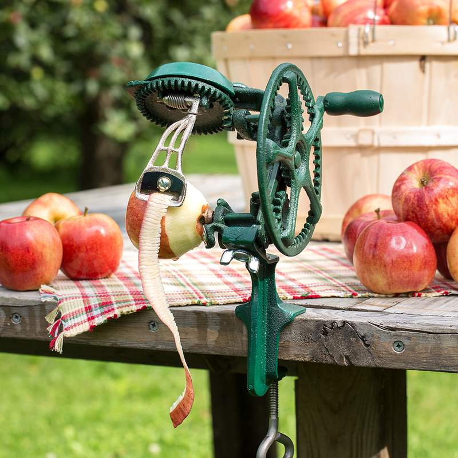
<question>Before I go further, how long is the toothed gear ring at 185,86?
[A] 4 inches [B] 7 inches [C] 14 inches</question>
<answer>[A] 4 inches</answer>
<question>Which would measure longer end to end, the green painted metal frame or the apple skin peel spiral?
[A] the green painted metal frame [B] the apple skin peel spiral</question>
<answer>[A] the green painted metal frame</answer>
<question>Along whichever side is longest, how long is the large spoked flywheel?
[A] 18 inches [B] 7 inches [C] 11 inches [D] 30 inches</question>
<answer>[B] 7 inches</answer>
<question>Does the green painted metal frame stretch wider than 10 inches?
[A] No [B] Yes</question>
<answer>[A] No</answer>
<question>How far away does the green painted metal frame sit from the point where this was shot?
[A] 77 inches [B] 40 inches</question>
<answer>[B] 40 inches</answer>
